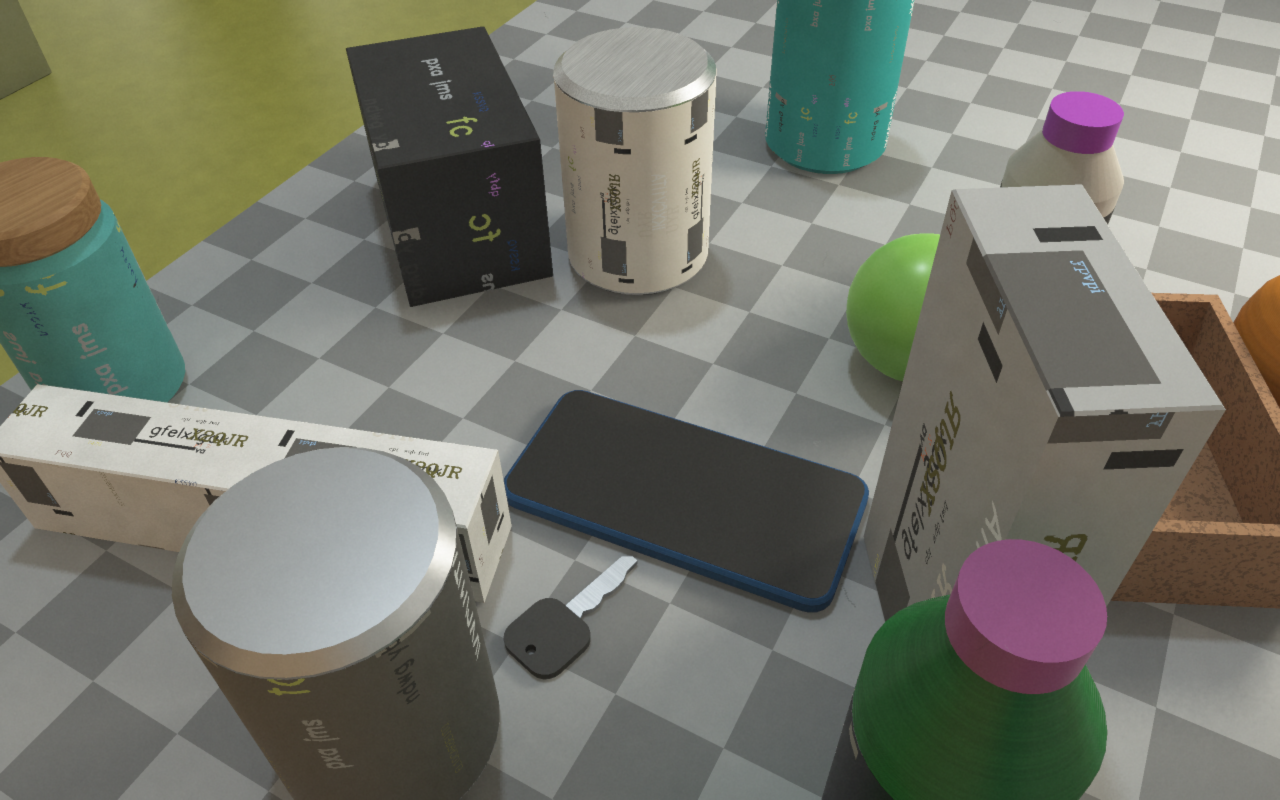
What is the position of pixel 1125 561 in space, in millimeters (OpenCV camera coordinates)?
(127, 42, 256)

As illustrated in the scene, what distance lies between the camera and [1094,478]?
230 mm

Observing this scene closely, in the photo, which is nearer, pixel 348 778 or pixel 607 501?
pixel 348 778

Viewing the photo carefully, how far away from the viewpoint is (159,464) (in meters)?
0.36

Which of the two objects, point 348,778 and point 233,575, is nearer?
point 233,575

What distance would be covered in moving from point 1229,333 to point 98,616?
465mm

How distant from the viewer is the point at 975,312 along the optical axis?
10.25 inches

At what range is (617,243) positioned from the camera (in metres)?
0.47

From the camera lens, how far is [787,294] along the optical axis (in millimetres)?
497

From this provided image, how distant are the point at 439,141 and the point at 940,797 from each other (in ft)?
1.14

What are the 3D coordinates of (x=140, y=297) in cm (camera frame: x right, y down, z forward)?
(-21.1, -4.3, 41.4)

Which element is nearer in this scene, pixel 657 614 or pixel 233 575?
pixel 233 575

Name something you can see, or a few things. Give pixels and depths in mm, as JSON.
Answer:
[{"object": "key", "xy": [561, 625], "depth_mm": 362}, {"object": "box", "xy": [453, 164], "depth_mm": 446}]

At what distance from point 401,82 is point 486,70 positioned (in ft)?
0.14

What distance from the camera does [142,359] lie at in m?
0.42

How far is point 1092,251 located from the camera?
9.96 inches

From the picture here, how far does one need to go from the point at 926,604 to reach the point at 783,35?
0.38 metres

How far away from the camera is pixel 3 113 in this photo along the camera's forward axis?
2.13 metres
